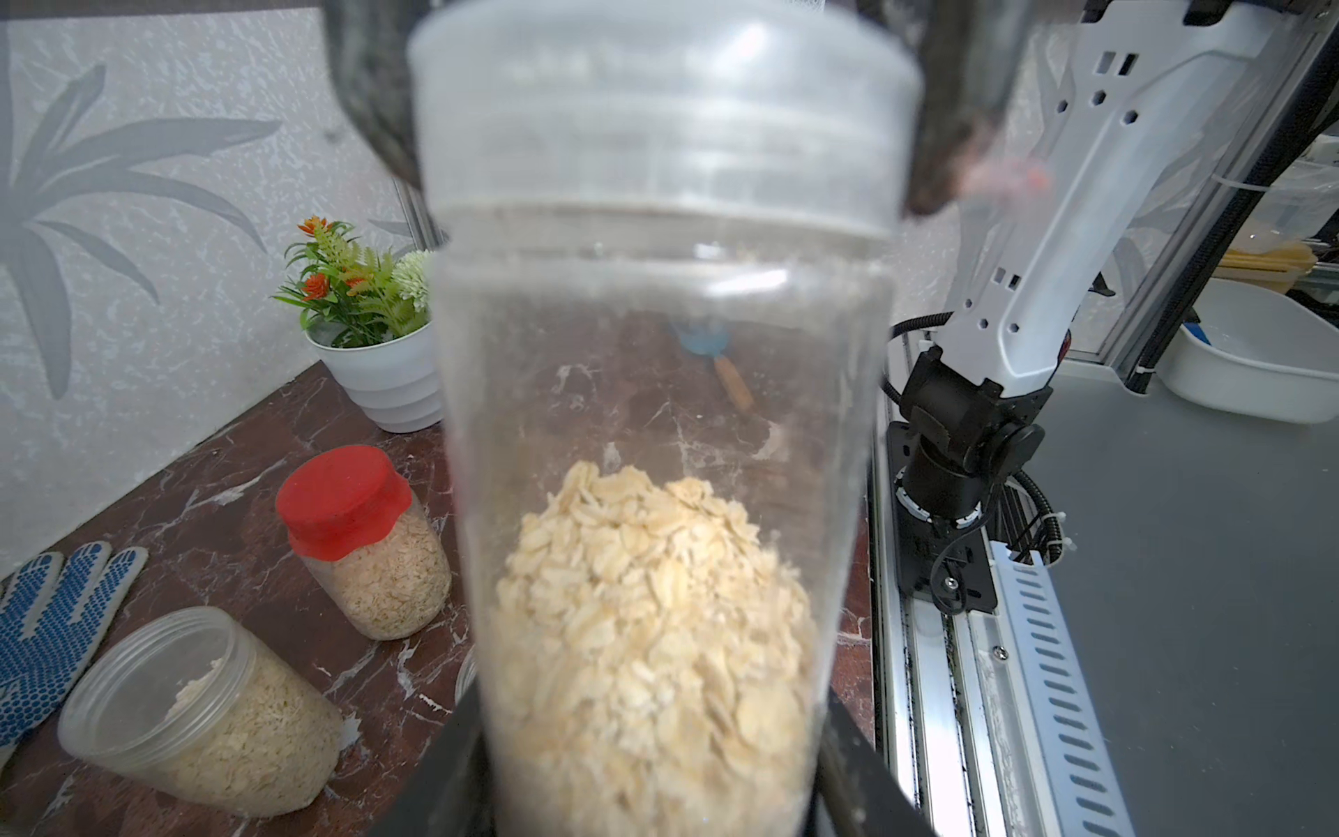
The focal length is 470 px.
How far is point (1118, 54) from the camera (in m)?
0.231
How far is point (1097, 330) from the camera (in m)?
0.586
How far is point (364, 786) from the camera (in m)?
0.292
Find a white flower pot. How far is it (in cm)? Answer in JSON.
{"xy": [388, 376], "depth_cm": 46.7}
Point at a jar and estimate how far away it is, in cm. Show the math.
Position in the image: (365, 542)
Endpoints: (308, 461), (430, 620)
Size in the image = sqrt((430 - 308)^2 + (620 - 461)^2) = 200 px
Actual size ≈ 13.7 cm
Distance from the camera = focal length * actual size / size in the image = 470 * 13.7 / 200 = 32.2 cm
